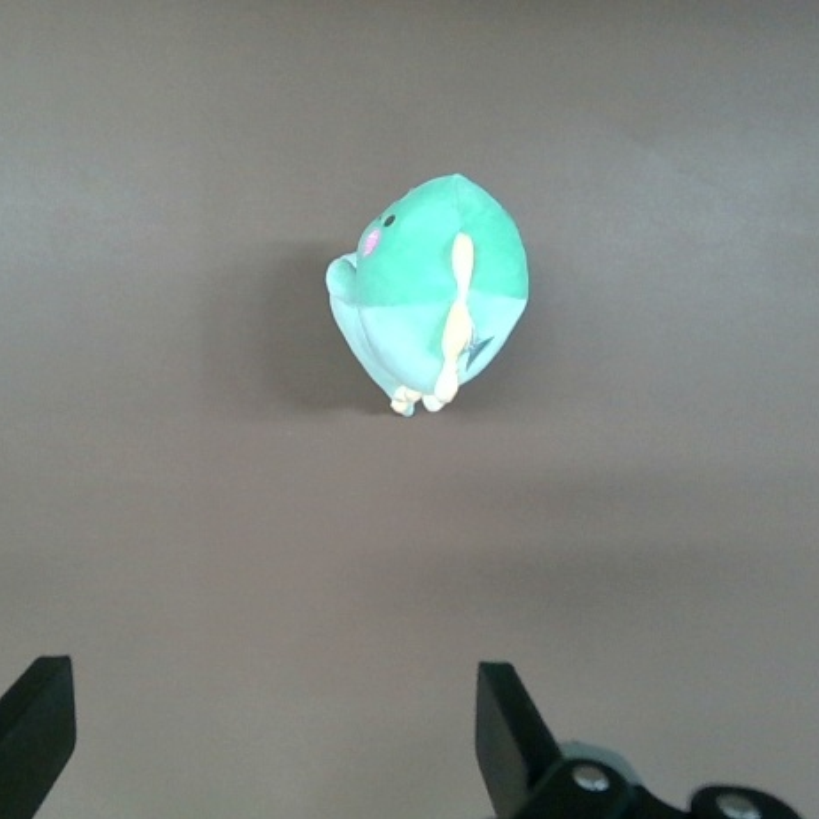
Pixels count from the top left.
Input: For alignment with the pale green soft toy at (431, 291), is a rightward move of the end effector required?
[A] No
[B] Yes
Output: [B] Yes
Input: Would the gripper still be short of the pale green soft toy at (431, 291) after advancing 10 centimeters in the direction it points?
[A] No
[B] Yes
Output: [B] Yes
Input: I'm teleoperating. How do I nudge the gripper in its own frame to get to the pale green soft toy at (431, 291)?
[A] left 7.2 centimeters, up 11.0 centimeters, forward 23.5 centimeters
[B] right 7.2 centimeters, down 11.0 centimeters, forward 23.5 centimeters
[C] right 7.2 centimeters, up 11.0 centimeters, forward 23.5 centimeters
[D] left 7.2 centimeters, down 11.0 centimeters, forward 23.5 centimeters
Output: [C] right 7.2 centimeters, up 11.0 centimeters, forward 23.5 centimeters
